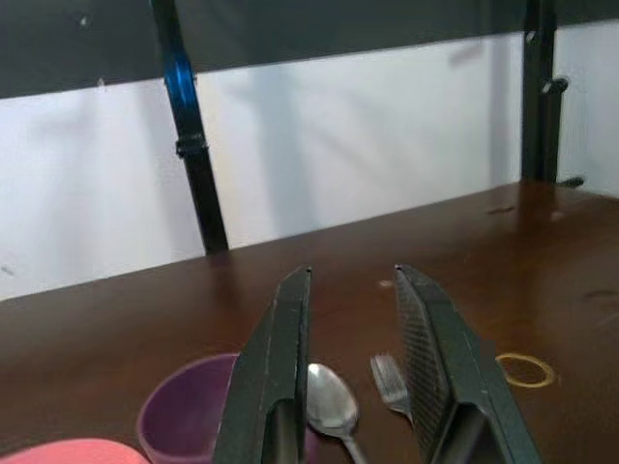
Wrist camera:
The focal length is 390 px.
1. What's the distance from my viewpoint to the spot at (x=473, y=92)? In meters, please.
about 0.879 m
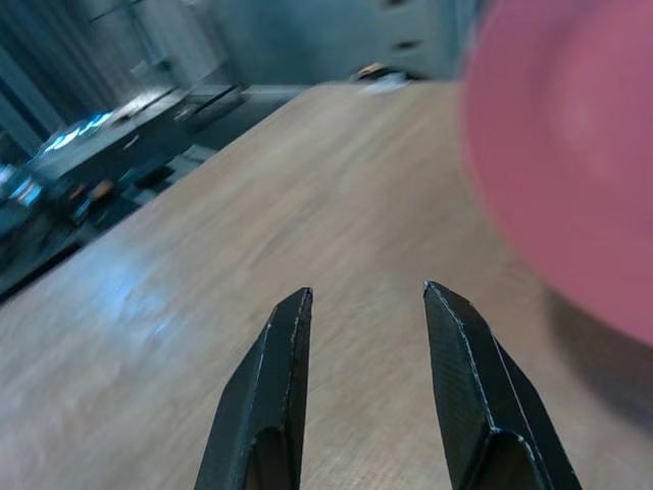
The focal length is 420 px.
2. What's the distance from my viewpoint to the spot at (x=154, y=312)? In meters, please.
about 0.337 m
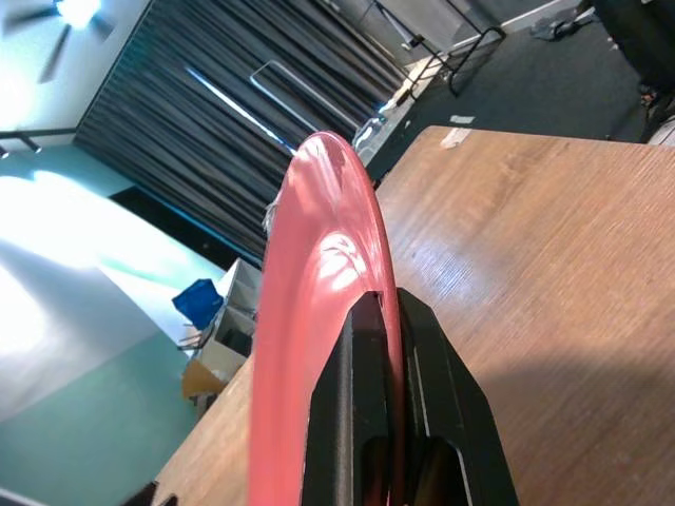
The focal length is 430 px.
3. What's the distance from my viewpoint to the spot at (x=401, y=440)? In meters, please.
about 0.070 m
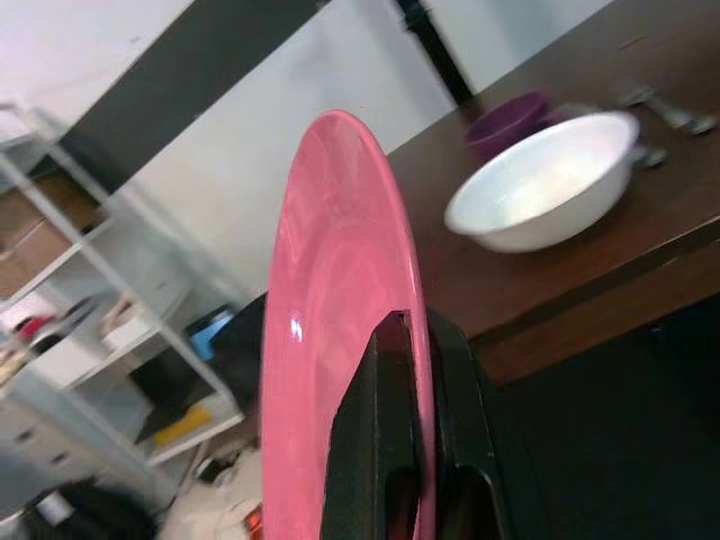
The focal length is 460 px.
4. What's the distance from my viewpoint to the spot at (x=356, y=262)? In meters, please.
about 0.170 m
